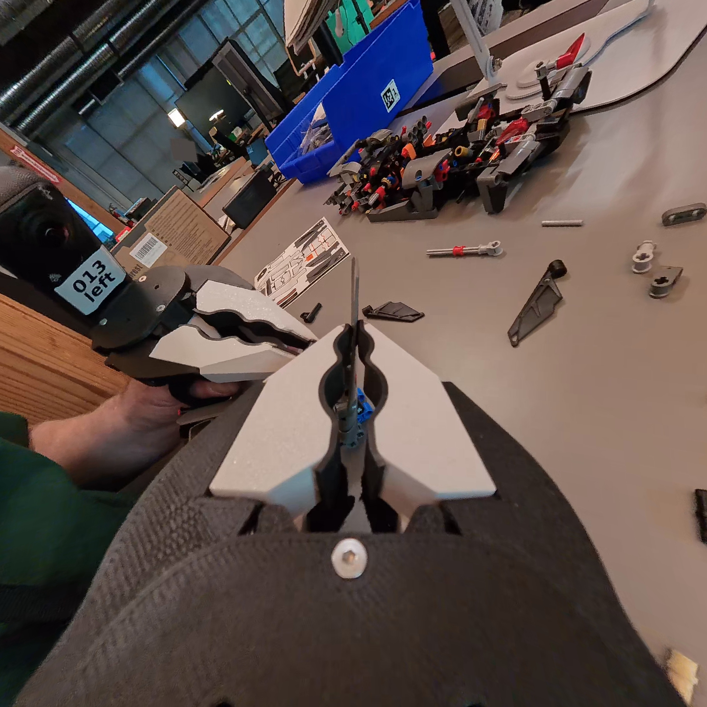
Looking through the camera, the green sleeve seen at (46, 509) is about 19.6 cm away.
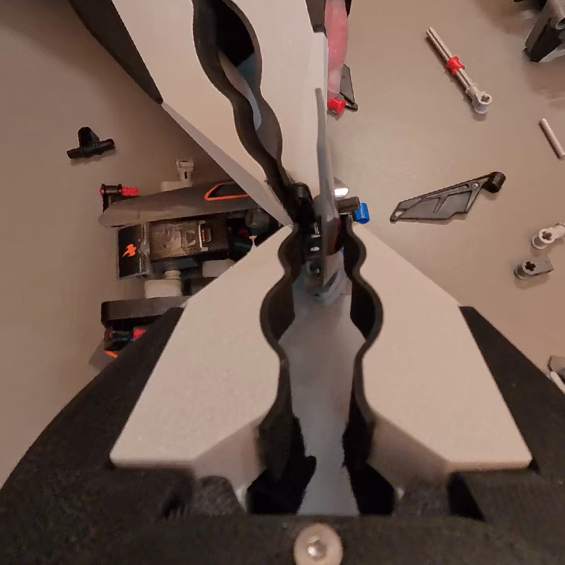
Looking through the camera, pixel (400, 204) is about 19.9 cm away.
